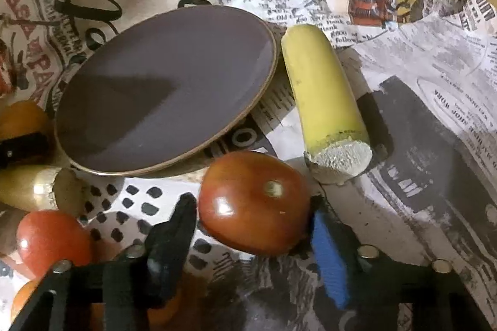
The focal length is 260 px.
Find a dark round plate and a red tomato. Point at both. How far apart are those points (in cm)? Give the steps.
Dark round plate: pixel (183, 74), depth ≈ 20.2 cm
Red tomato: pixel (253, 199), depth ≈ 9.4 cm
Difference across the image ≈ 9.3 cm
Depth difference = 20.2 − 9.4 = 10.8 cm
Total distance = √(difference across the image² + depth difference²) = √(9.3² + 10.8²) = 14.3 cm
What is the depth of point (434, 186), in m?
0.119
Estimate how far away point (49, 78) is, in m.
0.264
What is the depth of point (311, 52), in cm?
15.8
